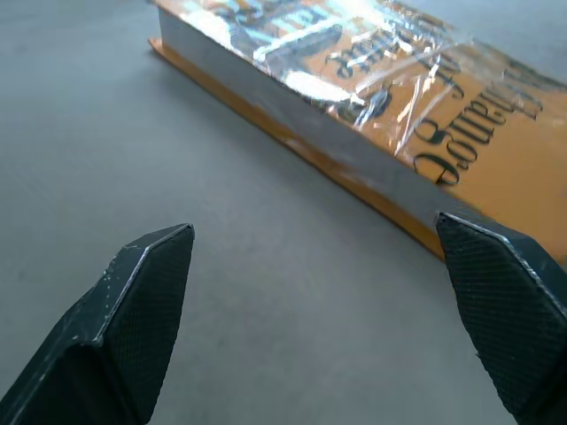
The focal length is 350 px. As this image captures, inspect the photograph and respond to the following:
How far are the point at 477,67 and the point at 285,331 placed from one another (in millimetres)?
180

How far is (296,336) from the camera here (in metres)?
0.13

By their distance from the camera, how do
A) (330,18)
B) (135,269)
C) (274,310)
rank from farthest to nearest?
(330,18), (274,310), (135,269)

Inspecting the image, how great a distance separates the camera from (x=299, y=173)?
18.1 centimetres

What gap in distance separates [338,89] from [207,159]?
7.4 cm

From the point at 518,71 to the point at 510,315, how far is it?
193 mm

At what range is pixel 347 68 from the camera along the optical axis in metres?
0.18

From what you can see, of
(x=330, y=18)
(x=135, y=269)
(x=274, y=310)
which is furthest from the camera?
(x=330, y=18)

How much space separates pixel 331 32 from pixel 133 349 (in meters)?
0.19

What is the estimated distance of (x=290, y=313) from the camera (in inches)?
5.32

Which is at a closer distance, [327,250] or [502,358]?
[502,358]

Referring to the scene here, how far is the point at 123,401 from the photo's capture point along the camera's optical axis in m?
0.06

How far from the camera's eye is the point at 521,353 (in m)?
0.07

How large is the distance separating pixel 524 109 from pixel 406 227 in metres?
0.09

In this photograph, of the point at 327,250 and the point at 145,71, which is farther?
the point at 145,71

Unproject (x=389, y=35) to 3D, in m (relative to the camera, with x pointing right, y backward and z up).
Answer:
(0.062, -0.203, 0.104)

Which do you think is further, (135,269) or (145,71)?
(145,71)

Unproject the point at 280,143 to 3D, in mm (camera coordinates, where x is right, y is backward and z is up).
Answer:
(-2, -192, 38)

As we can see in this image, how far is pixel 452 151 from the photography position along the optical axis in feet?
0.51

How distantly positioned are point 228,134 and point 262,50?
1.85 inches

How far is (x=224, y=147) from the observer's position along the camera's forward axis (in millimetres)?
185

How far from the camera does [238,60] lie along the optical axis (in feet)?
0.59

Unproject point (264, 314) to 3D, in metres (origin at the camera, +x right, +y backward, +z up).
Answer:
(-0.007, -0.133, -0.039)
